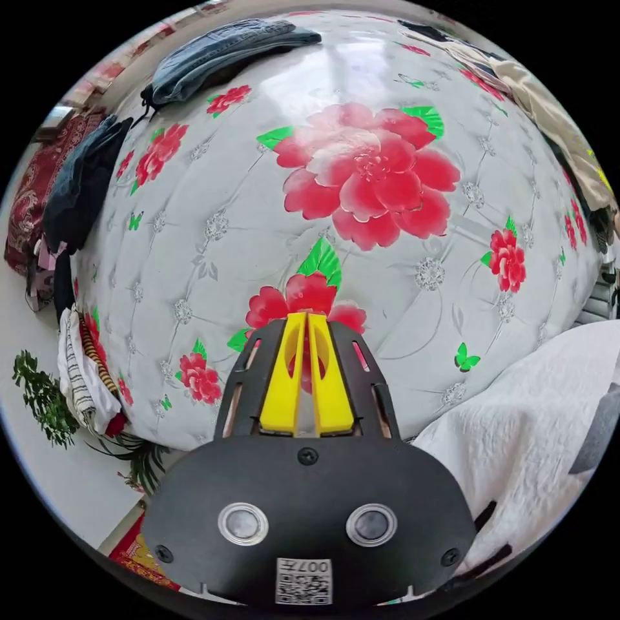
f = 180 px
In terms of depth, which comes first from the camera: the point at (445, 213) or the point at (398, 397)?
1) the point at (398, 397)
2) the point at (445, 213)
2
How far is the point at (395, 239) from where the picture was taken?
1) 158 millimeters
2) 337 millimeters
1
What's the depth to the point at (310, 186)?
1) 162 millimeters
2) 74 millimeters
1
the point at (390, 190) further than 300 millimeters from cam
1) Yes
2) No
2
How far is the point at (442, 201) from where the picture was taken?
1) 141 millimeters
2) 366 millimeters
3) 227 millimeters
1
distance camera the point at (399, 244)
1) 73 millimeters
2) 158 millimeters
2
